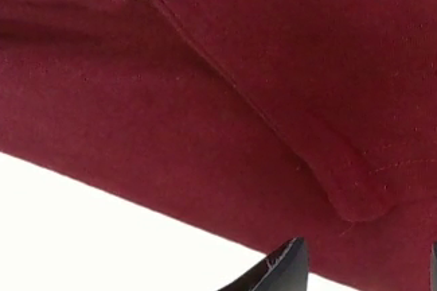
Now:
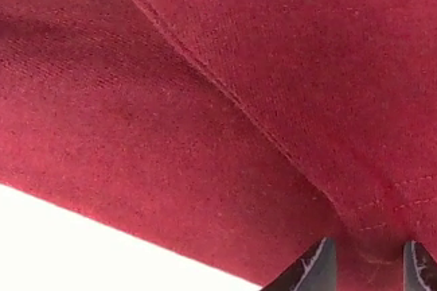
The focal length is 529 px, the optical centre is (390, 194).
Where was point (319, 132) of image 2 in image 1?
[300, 111]
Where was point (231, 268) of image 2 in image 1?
[230, 234]
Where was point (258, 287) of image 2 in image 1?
[254, 254]
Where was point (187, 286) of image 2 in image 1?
[194, 255]
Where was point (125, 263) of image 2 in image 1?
[141, 236]
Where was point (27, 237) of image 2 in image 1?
[59, 216]
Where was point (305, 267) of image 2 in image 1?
on the gripper
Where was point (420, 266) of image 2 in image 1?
on the gripper
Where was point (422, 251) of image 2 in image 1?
on the gripper
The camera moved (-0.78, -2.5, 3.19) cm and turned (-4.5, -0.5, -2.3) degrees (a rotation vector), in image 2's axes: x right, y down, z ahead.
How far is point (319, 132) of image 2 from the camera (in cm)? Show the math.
Same point in image 1: (300, 111)
Lens distortion: small
With the camera's turn undone = (300, 111) rotated by (4.5, 0.5, 2.3) degrees = (308, 64)
Parallax in y = 64 − 132 = -68 px
Pixels from centre = 64 − 194 = -130 px
Depth = (focal length × move down − pixels from centre × move ahead) ÷ parallax = (529 × (-2.5) − (-130) × 3.19) ÷ (-68) = (-1322.5 − (-414.7)) ÷ (-68) = -907.8 ÷ (-68) = 13.3 cm
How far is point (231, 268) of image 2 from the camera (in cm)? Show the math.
Same point in image 1: (230, 234)
Lens distortion: small
With the camera's turn undone = (230, 234) rotated by (4.5, 0.5, 2.3) degrees = (235, 186)
Parallax in y = 186 − 268 = -82 px
Pixels from centre = 186 − 194 = -8 px
Depth = (focal length × move down − pixels from centre × move ahead) ÷ parallax = (529 × (-2.5) − (-8) × 3.19) ÷ (-82) = (-1322.5 − (-25.52)) ÷ (-82) = -1296.98 ÷ (-82) = 15.8 cm
